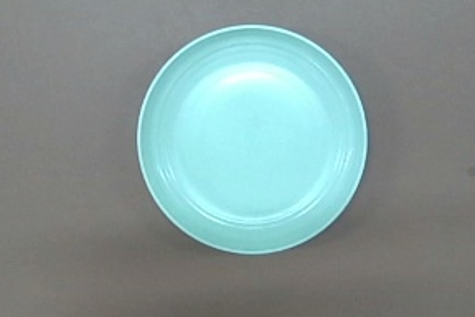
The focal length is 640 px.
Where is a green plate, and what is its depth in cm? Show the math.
Position in the image: (249, 119)
Opposite edges: (171, 59), (332, 220)
Size in the image = sqrt((332 - 171)**2 + (220 - 59)**2) = 228 px
True size ~ 19.6 cm
Depth = focal length * true size / size in the image = 640 * 19.6 / 228 = 55.0 cm
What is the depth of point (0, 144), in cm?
58.4
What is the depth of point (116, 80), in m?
0.571
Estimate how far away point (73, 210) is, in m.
0.591
